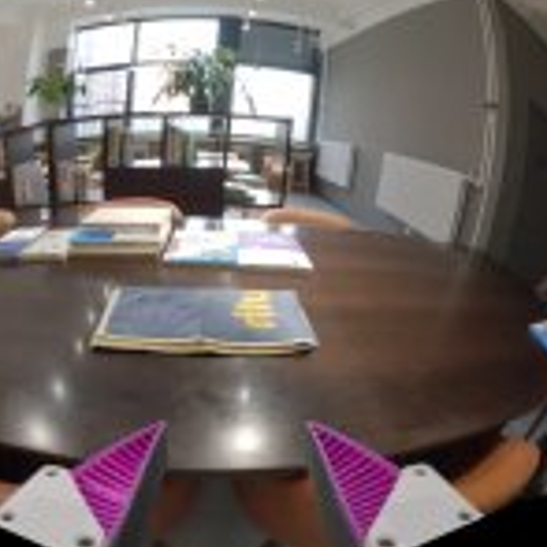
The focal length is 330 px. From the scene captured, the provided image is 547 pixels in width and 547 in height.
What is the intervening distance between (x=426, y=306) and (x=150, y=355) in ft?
2.085

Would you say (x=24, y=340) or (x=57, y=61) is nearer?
(x=24, y=340)

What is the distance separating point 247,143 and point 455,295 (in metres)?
5.294

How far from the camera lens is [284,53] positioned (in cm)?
520.7

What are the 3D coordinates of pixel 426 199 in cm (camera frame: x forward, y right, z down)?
(286.9, 149.9, -73.9)

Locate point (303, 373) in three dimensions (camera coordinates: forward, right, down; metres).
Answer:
(0.479, 0.048, 0.151)

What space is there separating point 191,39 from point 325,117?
294.3cm

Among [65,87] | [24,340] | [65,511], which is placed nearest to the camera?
[65,511]

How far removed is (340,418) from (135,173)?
71.12 inches

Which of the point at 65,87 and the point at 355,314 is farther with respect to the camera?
the point at 65,87

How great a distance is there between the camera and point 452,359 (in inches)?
21.95

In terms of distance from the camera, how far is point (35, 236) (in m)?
0.800

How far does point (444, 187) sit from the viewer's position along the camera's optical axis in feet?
8.432

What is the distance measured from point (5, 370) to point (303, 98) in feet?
21.312

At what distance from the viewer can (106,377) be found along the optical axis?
1.319 ft

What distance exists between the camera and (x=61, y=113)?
503.6cm

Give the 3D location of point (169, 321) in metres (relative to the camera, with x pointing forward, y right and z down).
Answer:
(0.527, -0.175, 0.081)

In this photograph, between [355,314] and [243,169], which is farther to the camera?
[243,169]

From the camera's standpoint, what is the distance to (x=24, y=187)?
168.2 cm

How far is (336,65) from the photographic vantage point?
15.502ft

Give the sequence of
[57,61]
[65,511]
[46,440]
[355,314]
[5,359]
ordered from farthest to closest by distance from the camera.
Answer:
[57,61]
[355,314]
[5,359]
[46,440]
[65,511]

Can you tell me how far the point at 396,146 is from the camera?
3456 mm

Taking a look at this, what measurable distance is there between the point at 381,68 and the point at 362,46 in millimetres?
736
